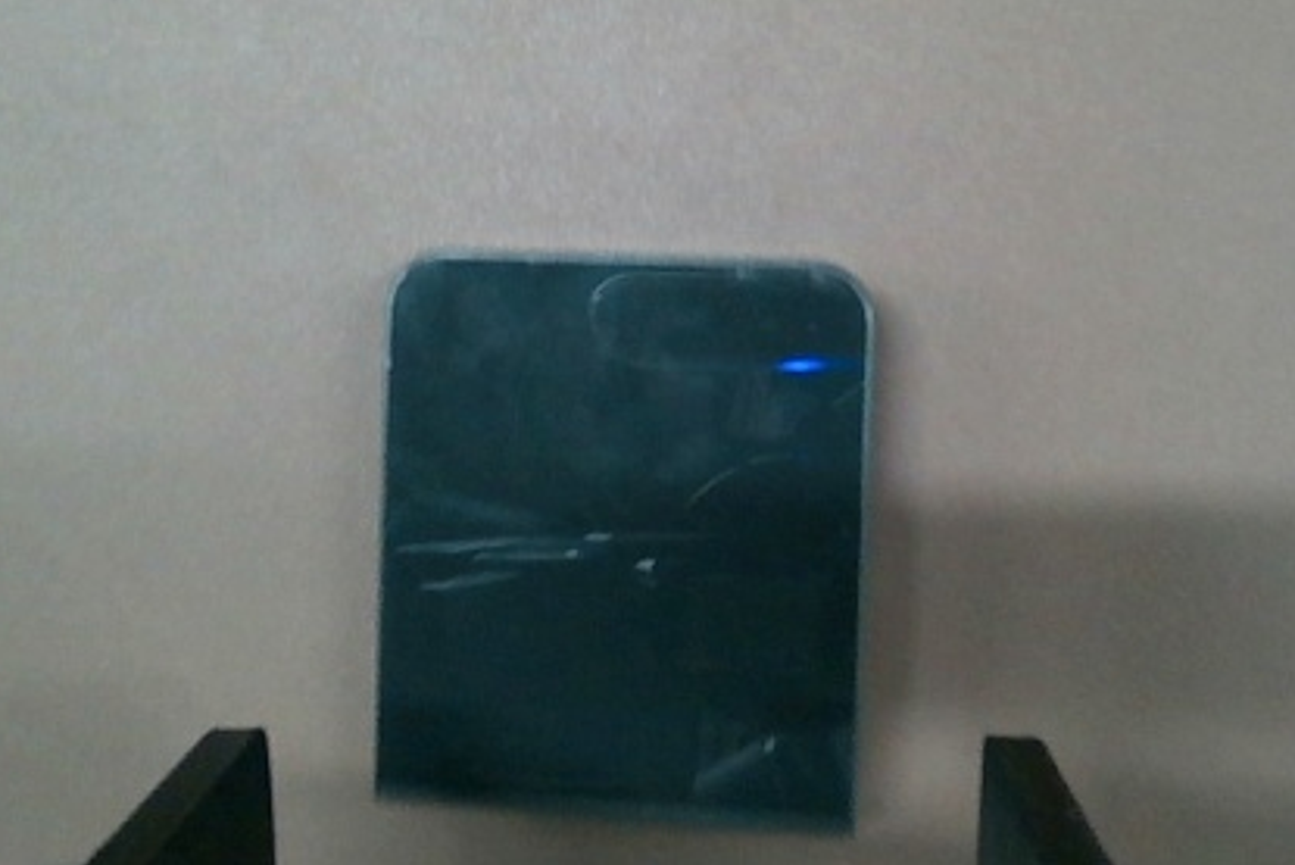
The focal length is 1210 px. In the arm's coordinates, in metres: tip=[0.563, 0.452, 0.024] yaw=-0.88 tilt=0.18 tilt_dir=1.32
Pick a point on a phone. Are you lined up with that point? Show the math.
Phone: pixel (619, 541)
Spot straight below the gripper: (653, 732)
Error right in the picture ≈ -0.005 m
Error up in the picture ≈ 0.029 m
Picture right, in the arm's axes = (cos(yaw), sin(yaw)) = (cos(-0.88), sin(-0.88)) = (0.637, -0.771)
Picture up, in the arm's axes = (-sin(yaw), cos(yaw)) = (0.771, 0.637)
Move = error right × picture right + error up × picture up = -0.005 × (0.637, -0.771) + 0.029 × (0.771, 0.637) = (0.019, 0.022) m
Target = tip + move = (0.563, 0.452) + (0.019, 0.022) = (0.582, 0.474) m
Length of the move = √(0.019² + 0.022²) = 0.029 m
Lined up (within 0.02 m)? 0.029 ≥ 0.02, so no
